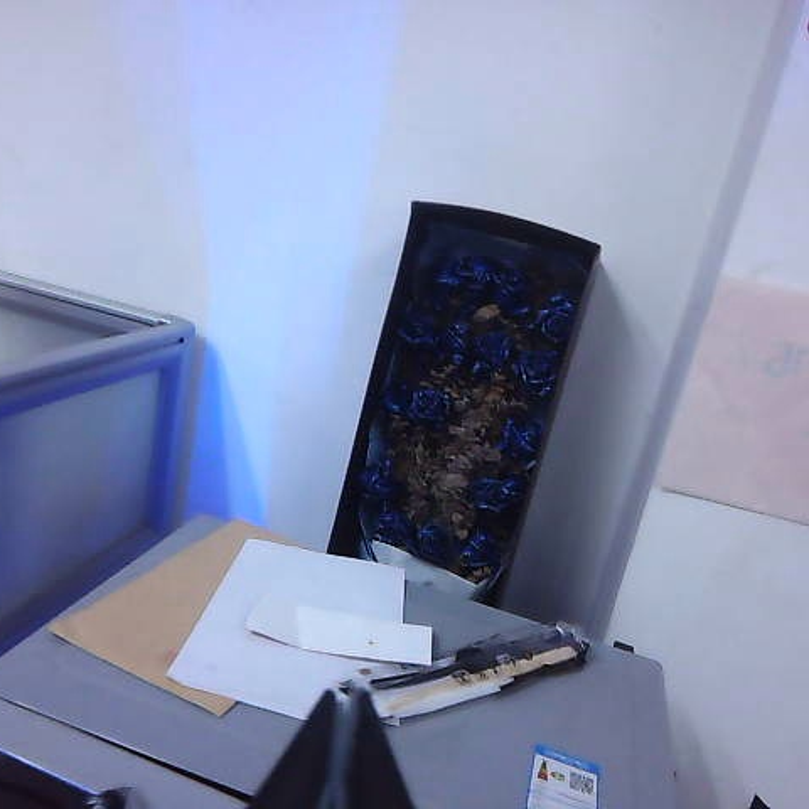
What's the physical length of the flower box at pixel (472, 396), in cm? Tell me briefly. It's about 39.3 cm long.
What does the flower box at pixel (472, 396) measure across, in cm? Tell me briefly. Just about 21.1 cm.
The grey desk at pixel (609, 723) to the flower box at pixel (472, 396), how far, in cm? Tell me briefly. Roughly 39.5 cm in a straight line.
